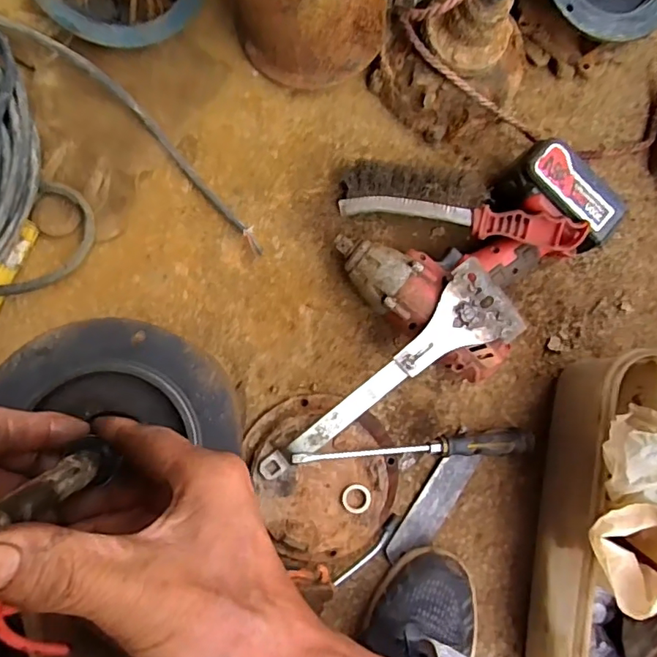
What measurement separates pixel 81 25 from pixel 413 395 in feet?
1.466

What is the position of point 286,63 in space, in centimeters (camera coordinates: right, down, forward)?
(-3.9, -24.4, 48.5)

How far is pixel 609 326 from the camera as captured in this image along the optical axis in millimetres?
558

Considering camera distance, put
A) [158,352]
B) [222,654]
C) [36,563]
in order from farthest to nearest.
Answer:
[158,352], [222,654], [36,563]

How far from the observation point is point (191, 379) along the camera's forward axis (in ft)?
1.007

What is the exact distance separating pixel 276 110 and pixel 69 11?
19.1 cm

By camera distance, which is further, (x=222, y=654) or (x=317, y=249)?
(x=317, y=249)

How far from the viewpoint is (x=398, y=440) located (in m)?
0.520

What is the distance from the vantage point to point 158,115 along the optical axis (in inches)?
19.39

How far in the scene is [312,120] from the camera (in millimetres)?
524

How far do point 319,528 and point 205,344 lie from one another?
19.9 cm

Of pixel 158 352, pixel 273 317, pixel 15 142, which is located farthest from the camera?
pixel 273 317

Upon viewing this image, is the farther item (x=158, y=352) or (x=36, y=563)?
(x=158, y=352)

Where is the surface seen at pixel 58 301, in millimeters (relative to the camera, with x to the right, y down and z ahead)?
(-243, -24, 476)

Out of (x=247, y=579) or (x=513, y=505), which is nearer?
(x=247, y=579)

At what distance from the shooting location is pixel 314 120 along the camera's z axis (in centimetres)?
52.4

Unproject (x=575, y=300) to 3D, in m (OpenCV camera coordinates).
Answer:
(0.259, -0.030, 0.554)

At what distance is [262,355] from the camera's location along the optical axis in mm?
503

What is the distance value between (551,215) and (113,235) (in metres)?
0.398

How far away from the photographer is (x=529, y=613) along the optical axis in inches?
20.59

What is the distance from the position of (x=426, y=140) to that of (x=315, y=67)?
0.445 ft

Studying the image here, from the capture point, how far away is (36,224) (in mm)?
465

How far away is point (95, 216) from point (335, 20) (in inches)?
10.51
